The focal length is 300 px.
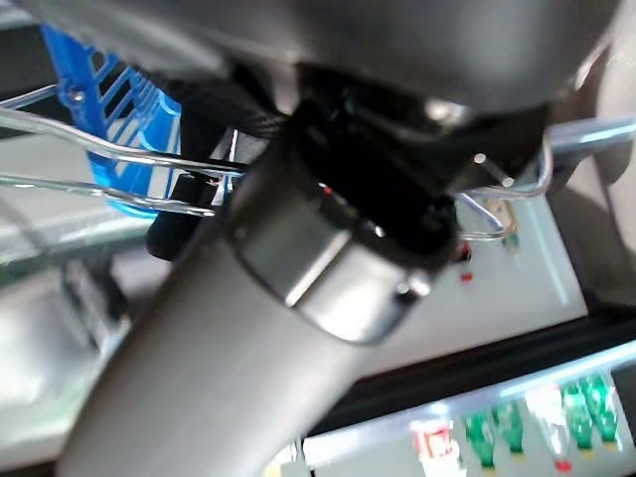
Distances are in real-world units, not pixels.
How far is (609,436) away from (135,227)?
102.1 centimetres

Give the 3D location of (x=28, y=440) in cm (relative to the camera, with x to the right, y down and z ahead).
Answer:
(-62.3, 40.3, 61.6)

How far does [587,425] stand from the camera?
609mm

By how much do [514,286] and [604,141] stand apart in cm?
38.2

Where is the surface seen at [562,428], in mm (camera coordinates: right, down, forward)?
(494, 360, 597)

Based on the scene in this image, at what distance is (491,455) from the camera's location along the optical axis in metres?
0.664

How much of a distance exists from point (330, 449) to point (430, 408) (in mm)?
169

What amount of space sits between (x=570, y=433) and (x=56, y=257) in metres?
1.050

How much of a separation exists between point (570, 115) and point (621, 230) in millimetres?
384

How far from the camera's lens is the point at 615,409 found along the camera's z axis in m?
0.608

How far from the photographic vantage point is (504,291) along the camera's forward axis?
796 mm

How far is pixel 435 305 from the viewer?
2.556 ft

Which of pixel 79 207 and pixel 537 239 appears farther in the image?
pixel 537 239

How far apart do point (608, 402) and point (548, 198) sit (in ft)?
1.838

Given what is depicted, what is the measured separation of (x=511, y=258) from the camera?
819 millimetres

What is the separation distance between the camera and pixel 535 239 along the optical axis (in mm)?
835

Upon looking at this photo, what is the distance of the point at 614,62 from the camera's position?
0.770 meters

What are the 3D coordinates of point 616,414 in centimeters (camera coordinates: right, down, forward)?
(62.3, 34.2, 60.7)

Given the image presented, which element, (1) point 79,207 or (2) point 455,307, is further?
(2) point 455,307

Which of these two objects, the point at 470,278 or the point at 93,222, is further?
the point at 470,278

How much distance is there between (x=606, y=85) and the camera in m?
0.811
